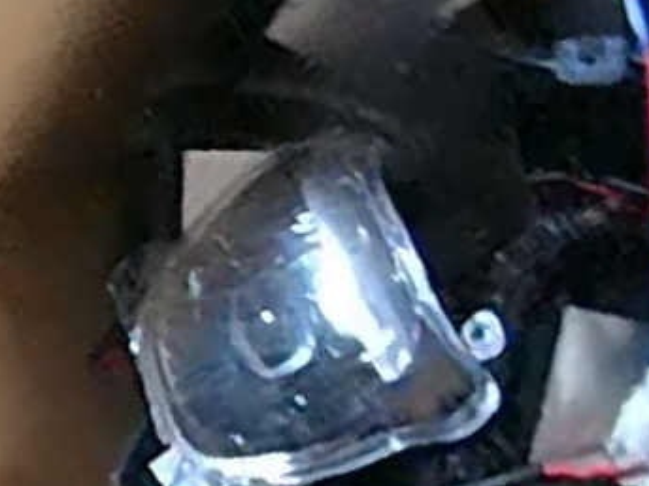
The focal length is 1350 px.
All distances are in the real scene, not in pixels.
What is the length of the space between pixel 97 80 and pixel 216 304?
12.2 cm

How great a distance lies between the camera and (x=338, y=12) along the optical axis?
0.589 m

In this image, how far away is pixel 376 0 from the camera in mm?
585

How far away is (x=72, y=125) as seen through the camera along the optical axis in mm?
594

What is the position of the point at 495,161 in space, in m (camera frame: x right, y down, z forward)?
(0.073, -0.036, 0.589)

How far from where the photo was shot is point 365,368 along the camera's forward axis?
1.681ft

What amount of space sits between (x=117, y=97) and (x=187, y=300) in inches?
4.30

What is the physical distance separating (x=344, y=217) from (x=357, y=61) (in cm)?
10.0

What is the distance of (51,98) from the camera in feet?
1.912

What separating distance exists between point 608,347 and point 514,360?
0.157 ft

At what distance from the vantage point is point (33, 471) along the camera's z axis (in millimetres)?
624

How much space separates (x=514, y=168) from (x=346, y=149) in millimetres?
86

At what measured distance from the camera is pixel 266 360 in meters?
0.538

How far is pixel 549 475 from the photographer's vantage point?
0.506m

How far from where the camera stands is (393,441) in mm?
512

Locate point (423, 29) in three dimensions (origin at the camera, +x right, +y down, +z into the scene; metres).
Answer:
(0.043, -0.093, 0.587)

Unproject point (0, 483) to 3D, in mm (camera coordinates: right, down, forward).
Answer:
(-148, 110, 611)
